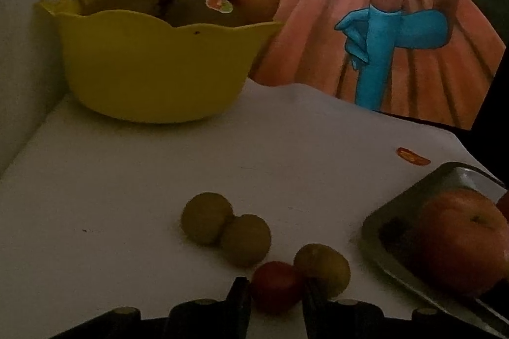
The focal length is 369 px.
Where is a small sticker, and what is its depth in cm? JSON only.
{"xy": [414, 156], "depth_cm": 37.6}
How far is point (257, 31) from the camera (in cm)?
25.3
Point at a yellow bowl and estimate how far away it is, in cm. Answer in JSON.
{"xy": [155, 68], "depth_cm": 23.7}
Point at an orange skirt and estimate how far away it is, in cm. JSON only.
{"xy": [326, 42], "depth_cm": 65.8}
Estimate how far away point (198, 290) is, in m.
0.174
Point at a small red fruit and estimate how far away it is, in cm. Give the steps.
Location: (277, 286)
Edges: (269, 315), (282, 262)
Size in pixels = sqrt((282 - 269)^2 + (315 - 262)^2) = 55 px
Physical size ≈ 2.4 cm
Depth = focal length * physical size / size in pixels = 369 * 2.4 / 55 = 16.1 cm
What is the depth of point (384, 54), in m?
0.690
